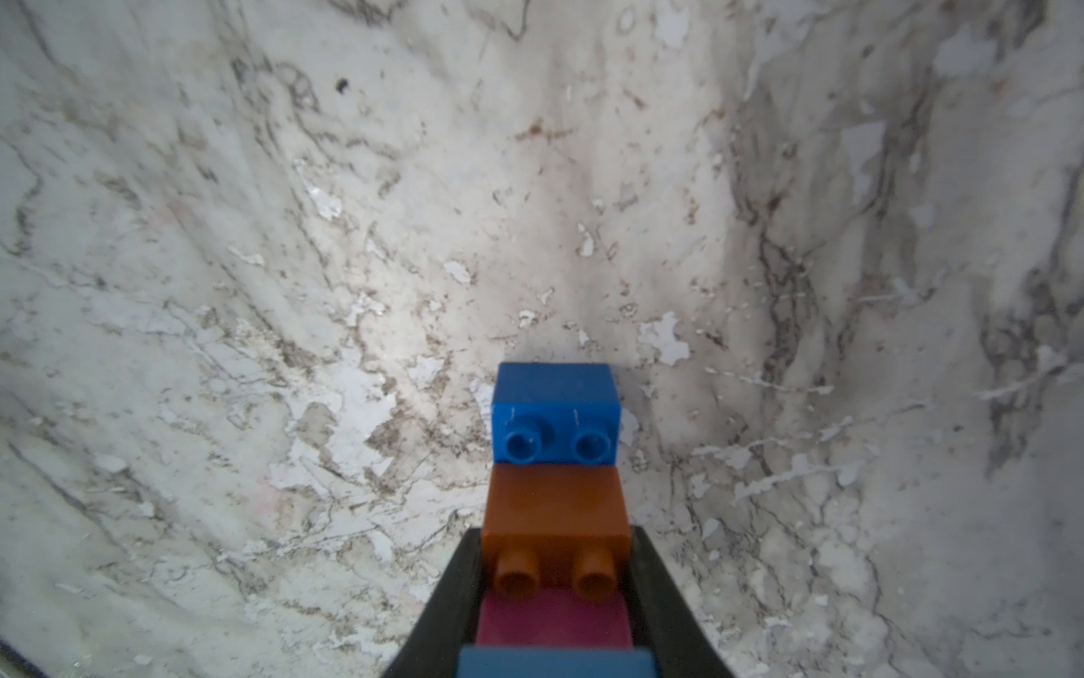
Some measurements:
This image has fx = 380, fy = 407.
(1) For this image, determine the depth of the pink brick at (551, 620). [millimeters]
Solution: About 72 mm.
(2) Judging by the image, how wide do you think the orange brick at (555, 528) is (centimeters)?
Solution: Looks like 2.9 cm.
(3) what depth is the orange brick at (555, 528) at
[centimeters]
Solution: It's 7.6 cm away.
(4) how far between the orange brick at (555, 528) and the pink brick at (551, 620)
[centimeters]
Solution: Somewhere around 1.5 cm.
